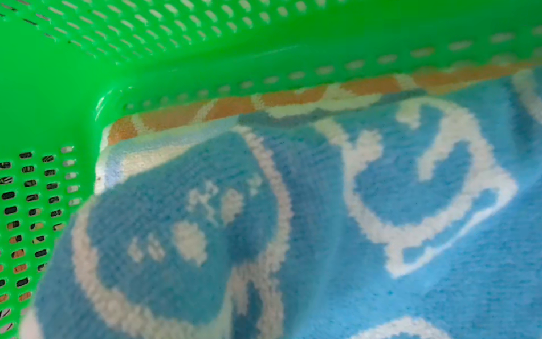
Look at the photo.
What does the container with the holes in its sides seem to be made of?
It seems to be made of plastic.
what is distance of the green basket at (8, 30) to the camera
5.3 inches.
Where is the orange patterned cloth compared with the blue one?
Behind or under the blue one
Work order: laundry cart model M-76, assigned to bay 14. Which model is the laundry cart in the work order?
The laundry cart is model M-76.
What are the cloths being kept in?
A green basket with holes
